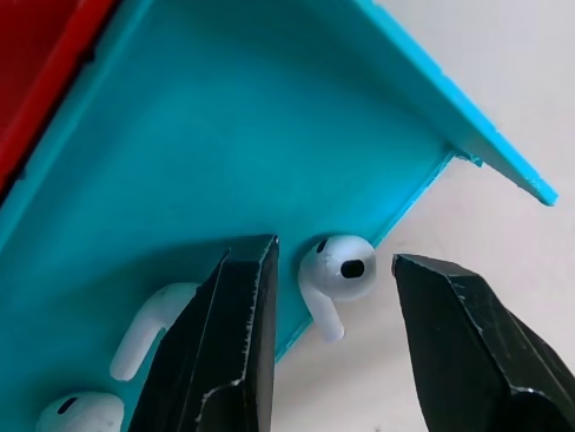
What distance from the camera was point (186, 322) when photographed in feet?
0.226

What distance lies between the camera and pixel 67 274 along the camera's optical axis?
94 mm

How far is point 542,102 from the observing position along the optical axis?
0.107 m

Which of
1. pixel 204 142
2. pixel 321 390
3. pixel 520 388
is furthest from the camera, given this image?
pixel 321 390

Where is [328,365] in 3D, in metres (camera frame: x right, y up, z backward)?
(0.011, -0.040, -0.123)

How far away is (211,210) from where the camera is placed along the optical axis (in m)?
0.097

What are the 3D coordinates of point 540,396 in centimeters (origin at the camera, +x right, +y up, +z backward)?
(3.4, -2.4, -6.0)

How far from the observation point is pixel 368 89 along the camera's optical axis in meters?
0.094

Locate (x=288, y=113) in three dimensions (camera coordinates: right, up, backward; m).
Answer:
(0.000, 0.020, -0.092)

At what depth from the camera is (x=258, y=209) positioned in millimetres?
100

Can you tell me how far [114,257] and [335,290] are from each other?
47 millimetres

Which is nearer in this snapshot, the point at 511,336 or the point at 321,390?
the point at 511,336

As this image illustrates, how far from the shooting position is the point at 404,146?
0.336ft

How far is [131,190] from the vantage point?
0.089 meters

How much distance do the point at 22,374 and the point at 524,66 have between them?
13.0 centimetres

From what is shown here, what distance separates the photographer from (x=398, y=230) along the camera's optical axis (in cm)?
11.0

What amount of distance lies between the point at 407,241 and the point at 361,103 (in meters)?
0.036

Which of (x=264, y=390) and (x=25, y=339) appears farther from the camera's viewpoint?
(x=25, y=339)

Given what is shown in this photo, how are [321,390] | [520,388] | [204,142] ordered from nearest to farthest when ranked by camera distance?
[520,388]
[204,142]
[321,390]

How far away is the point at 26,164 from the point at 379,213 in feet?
0.240

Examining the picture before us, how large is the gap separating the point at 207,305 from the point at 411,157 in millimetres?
59

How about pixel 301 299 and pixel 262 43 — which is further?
pixel 301 299

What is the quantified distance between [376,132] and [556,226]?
65mm
